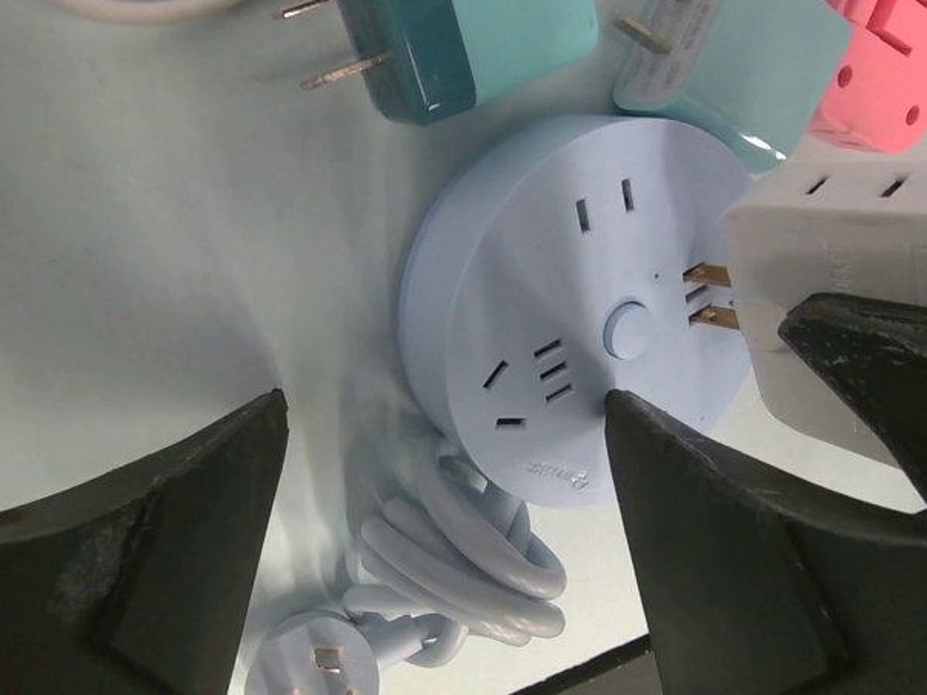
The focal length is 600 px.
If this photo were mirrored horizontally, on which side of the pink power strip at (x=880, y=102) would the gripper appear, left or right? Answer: right
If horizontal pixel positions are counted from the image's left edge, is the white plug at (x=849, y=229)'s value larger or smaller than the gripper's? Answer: larger
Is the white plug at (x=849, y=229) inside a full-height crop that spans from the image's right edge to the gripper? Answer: yes
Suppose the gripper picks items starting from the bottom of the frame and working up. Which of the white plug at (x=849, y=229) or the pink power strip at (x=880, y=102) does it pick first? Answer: the white plug
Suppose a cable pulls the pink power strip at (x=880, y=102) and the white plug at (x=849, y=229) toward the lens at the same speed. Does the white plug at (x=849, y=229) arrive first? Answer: yes
